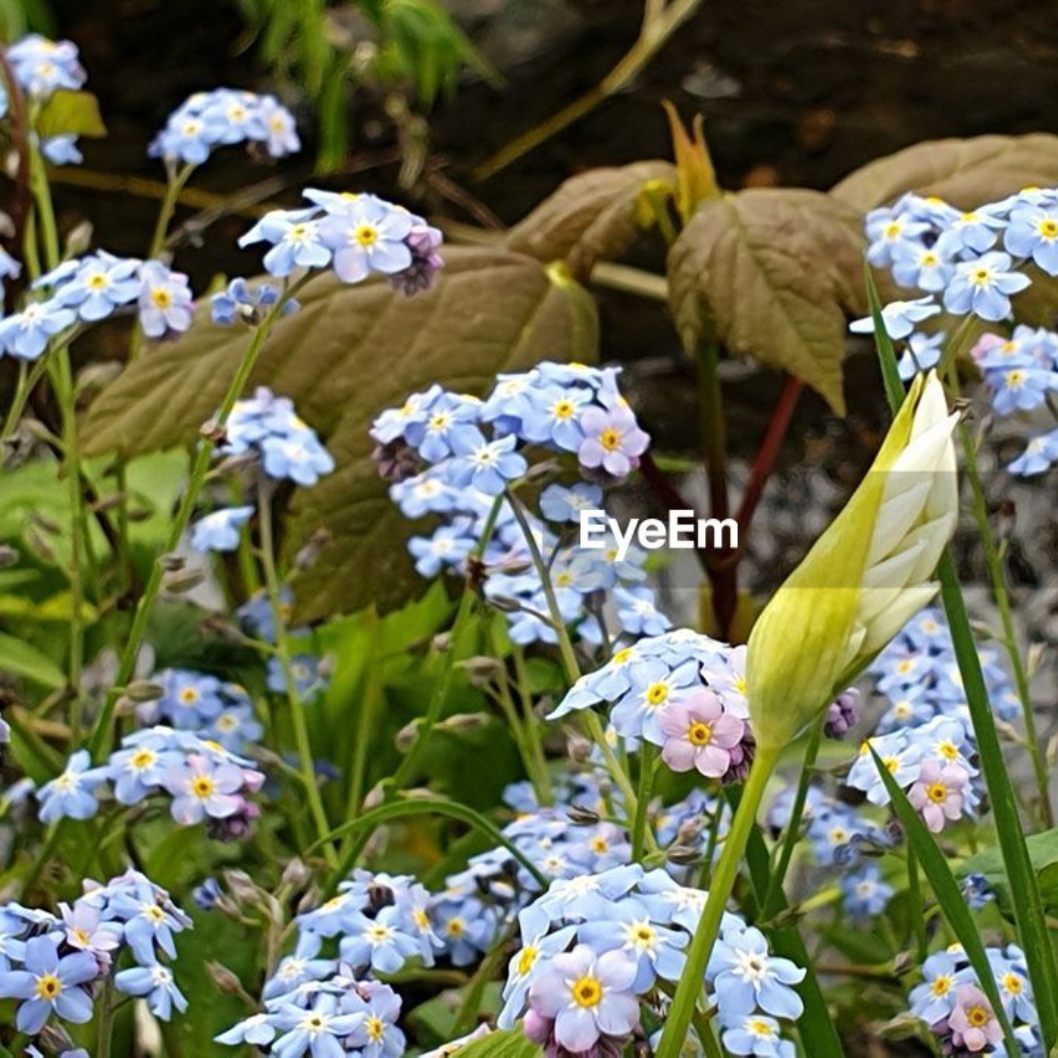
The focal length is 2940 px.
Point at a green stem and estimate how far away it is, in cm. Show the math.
Pixel: (181, 522)
Opposite edges: (96, 758), (309, 274)
Span in pixels = sqrt((309 - 96)**2 + (758 - 274)**2) = 529 px
Physical span ~ 11.9 cm
Distance from the camera = focal length * physical span / span in pixels = 2940 * 11.9 / 529 = 66.1 cm
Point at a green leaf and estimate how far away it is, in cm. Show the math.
Pixel: (354, 390)
Opposite edges: (91, 450), (588, 296)
Span in pixels = sqrt((588 - 91)**2 + (450 - 296)**2) = 520 px
Physical span ~ 14.1 cm
Distance from the camera = focal length * physical span / span in pixels = 2940 * 14.1 / 520 = 79.7 cm
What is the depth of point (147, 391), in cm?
79.1
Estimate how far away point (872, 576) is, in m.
0.464
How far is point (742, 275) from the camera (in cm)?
77.6
